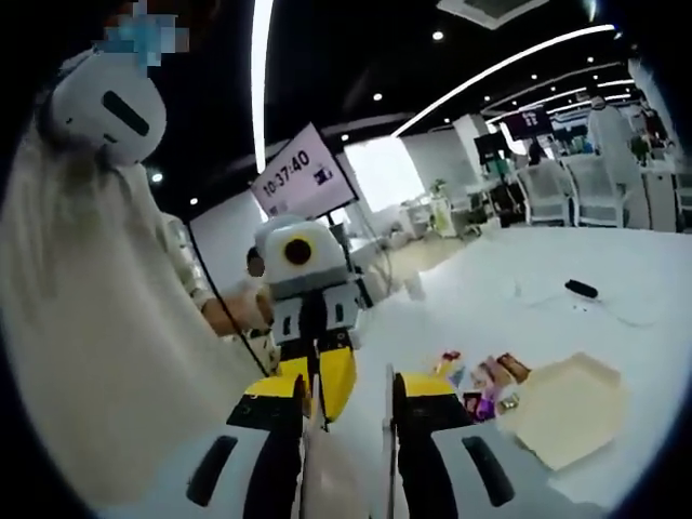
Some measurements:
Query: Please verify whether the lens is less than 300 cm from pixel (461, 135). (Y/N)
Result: N.
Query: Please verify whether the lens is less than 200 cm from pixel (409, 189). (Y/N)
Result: N.
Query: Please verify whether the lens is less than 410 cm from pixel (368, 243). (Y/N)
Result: Y.
